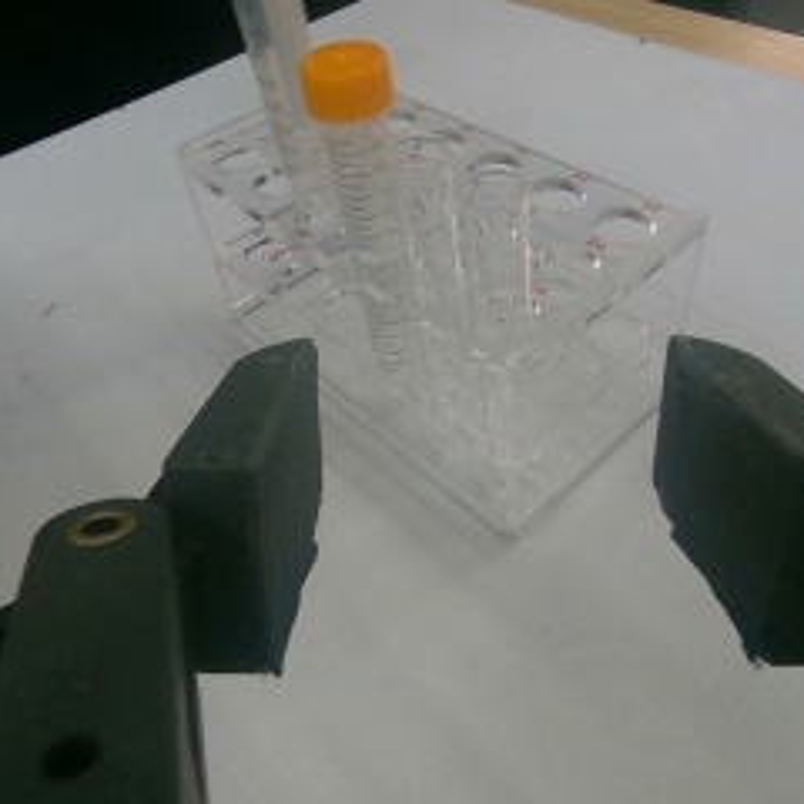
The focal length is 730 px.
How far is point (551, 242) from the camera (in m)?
0.199
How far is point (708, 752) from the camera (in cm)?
17.4
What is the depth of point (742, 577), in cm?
8.5
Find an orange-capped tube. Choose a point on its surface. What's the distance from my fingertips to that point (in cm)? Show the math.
Where the fingertips would meet: at (495, 444), depth ≈ 11.2 cm
Orange-capped tube: at (346, 85), depth ≈ 16.1 cm
Forward = object depth - fingertip depth = 16.1 - 11.2 = 4.9 cm
Right of the fingertips ≈ -2.9 cm
Down from the fingertips ≈ -7.7 cm
Total distance = √(forward² + right² + down²) = √(4.9² + (-2.9)² + (-7.7)²) = 9.6 cm
